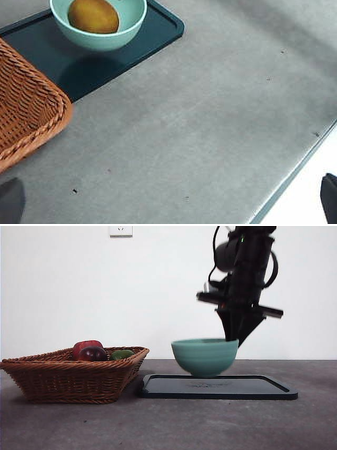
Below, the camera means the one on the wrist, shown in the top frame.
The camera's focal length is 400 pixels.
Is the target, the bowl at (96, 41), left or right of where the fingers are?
Left

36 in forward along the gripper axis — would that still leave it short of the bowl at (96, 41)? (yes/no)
No

